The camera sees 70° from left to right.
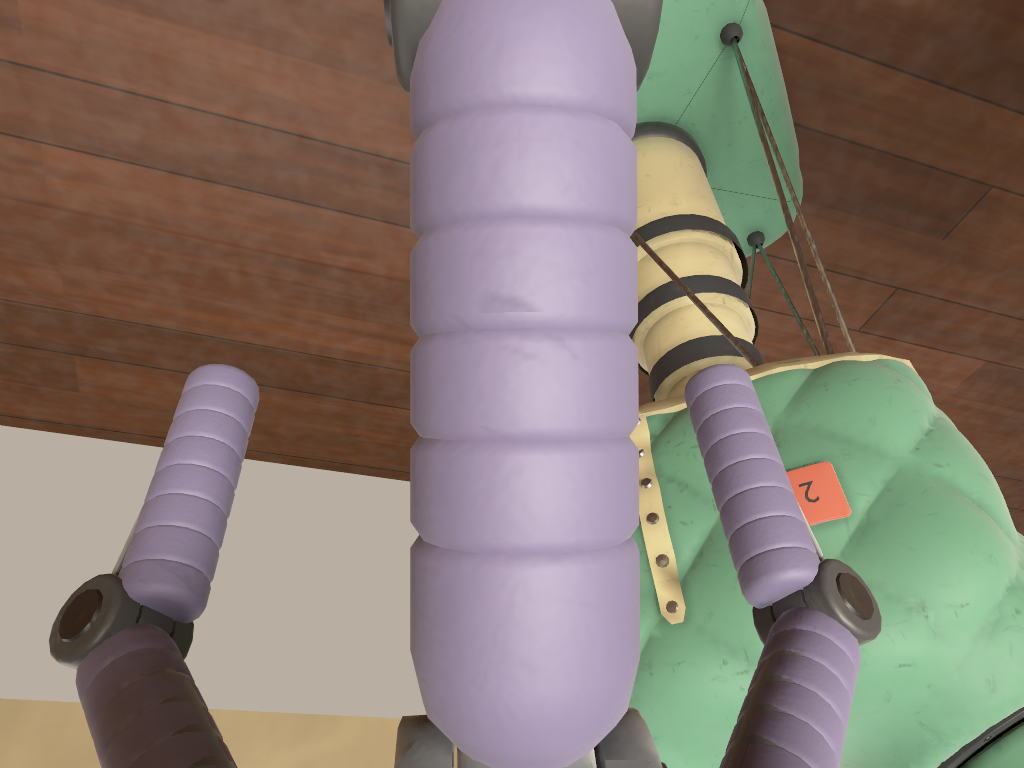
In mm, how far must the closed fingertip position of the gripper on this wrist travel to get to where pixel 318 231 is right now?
1310

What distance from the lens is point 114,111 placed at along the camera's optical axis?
1.17 m

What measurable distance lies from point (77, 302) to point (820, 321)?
1.41 m

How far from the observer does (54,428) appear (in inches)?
68.78

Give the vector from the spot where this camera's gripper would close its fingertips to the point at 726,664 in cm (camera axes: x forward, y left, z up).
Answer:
(33.8, -14.2, -19.9)

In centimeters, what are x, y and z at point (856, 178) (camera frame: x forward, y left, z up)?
(133.6, -62.7, 37.4)

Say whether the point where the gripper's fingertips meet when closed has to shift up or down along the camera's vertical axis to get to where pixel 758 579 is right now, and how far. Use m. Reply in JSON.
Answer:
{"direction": "down", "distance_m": 0.052}

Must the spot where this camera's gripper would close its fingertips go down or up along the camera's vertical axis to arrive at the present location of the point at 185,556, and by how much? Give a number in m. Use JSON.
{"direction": "down", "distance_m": 0.047}

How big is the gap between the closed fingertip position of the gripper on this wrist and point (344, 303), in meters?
1.42

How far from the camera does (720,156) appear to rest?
3.484ft

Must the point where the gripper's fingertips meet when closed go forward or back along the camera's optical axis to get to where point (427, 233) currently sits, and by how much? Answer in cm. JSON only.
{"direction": "back", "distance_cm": 8.7}

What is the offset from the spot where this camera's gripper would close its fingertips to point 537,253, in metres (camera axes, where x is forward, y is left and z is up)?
(-0.091, -0.007, -0.013)

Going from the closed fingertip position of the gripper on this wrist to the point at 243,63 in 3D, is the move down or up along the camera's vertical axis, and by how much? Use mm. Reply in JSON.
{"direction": "up", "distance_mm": 471}

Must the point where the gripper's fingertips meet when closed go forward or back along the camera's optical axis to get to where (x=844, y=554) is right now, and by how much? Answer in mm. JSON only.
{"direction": "forward", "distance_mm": 339}

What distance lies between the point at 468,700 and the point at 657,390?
768 mm

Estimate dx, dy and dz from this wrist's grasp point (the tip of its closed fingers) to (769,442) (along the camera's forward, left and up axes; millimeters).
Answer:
(7, -54, -31)

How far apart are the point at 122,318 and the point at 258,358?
275 millimetres

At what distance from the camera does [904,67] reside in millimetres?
1183

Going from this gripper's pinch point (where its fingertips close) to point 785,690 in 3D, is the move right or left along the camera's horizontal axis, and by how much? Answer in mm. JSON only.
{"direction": "right", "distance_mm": 44}

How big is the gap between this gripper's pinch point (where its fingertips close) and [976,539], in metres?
0.44
